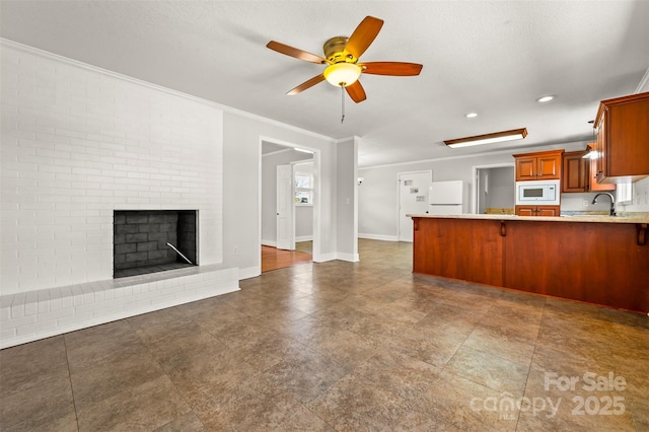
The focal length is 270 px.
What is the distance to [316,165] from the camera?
18.4ft

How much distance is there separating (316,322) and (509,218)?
290 cm

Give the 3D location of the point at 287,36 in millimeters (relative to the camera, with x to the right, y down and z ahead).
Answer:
(-315, -1531, 2336)

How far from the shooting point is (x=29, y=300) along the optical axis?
235 cm

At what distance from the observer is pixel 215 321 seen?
2656mm

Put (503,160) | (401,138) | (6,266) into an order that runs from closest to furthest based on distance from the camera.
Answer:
(6,266) → (401,138) → (503,160)

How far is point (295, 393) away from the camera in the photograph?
1617 mm

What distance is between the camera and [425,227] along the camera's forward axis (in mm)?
4531

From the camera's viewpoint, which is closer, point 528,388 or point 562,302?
point 528,388

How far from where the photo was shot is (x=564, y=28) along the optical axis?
221cm

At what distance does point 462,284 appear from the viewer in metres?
3.94

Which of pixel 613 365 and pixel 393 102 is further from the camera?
pixel 393 102

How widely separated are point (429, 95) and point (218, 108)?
2915mm

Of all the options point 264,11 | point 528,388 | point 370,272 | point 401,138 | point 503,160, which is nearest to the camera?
point 528,388

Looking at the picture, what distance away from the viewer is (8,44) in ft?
8.00

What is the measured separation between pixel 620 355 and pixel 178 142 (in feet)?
15.7

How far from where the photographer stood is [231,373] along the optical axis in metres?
1.81

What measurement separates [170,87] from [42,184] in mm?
1686

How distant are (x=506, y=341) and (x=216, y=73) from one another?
3.79 meters

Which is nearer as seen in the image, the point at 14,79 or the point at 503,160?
the point at 14,79

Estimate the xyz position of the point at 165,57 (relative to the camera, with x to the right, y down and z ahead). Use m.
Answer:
(-1.55, -1.55, 2.68)

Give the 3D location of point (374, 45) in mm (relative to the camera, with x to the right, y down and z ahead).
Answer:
(449, -1529, 2457)

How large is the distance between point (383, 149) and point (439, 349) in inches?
213
